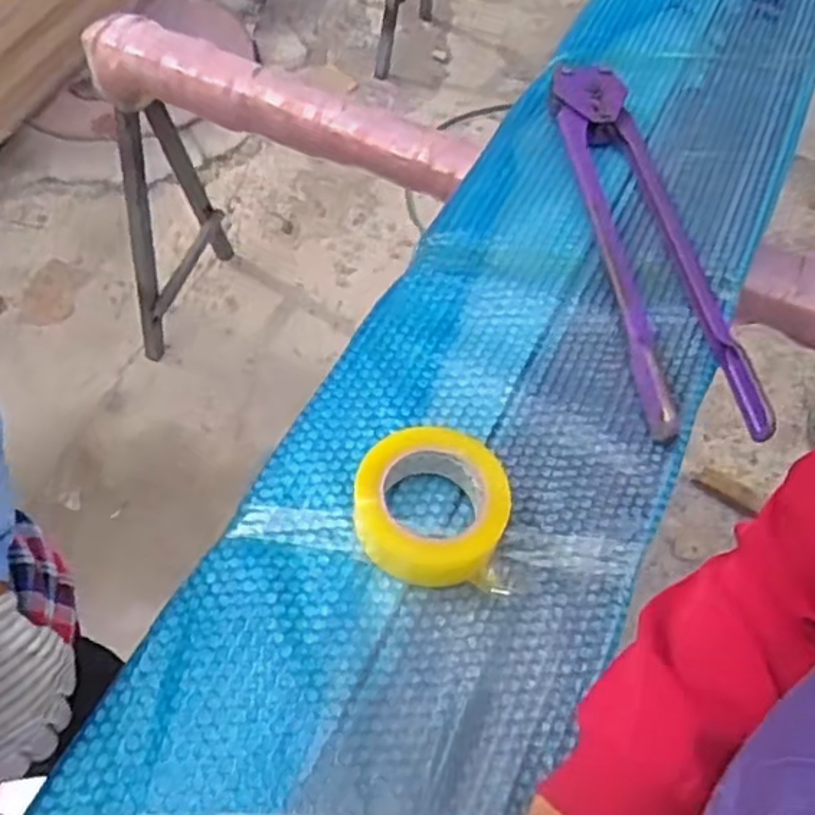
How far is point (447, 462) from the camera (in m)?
0.644
